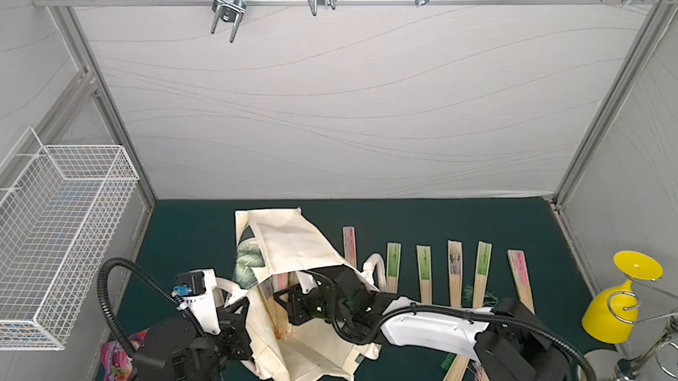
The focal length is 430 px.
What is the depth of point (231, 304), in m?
0.65
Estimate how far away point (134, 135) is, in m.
1.09
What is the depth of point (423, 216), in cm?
122.5
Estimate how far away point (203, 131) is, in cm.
108.1
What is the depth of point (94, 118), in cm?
100.7
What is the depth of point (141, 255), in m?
1.12
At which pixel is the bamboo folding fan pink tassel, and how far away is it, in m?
(453, 249), 1.125 m
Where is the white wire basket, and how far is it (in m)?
(25, 267), 0.700 m
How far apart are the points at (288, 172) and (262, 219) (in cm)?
38.4
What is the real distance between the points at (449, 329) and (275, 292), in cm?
40.7
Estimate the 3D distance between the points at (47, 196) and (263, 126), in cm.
49.3
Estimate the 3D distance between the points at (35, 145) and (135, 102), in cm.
30.3
